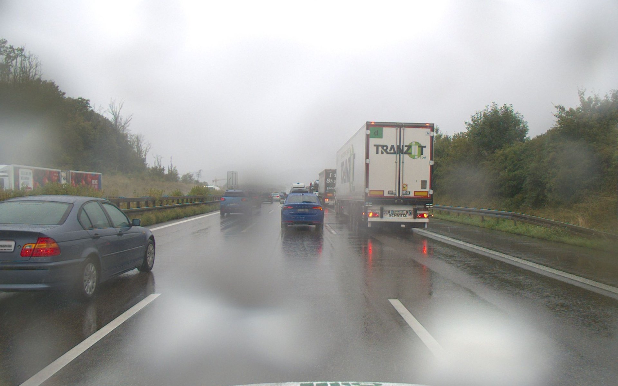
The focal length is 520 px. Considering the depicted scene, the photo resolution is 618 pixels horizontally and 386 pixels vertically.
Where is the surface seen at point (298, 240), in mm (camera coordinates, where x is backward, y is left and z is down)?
(-20435, 617, 1885)

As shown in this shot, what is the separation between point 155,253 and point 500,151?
28.8 meters

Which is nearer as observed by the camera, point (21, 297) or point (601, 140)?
point (21, 297)

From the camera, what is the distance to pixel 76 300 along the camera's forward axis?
6.20 metres

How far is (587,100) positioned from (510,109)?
11.2 metres

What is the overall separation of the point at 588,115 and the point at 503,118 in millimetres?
11727

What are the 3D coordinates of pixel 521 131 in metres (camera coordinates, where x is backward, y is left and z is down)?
(-36.80, -14.69, -3.94)

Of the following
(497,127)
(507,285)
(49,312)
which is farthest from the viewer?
(497,127)

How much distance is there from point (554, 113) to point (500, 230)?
25.8ft

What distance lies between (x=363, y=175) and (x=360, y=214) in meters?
1.42

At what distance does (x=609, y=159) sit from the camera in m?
24.3

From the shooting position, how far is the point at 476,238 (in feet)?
62.3

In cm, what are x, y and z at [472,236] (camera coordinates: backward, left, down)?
(-1907, -583, 164)

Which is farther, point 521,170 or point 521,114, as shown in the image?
point 521,114

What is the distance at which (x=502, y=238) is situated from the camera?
18.8 meters

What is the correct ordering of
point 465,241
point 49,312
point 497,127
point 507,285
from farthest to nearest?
point 497,127 → point 465,241 → point 507,285 → point 49,312

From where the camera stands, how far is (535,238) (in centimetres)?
1969

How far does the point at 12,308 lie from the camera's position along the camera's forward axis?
19.9 ft

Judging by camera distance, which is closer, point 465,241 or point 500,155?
point 465,241

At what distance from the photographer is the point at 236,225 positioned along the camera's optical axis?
31976mm

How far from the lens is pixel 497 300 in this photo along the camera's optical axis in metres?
7.47

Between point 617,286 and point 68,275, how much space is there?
8.55m

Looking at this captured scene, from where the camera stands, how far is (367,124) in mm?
19685
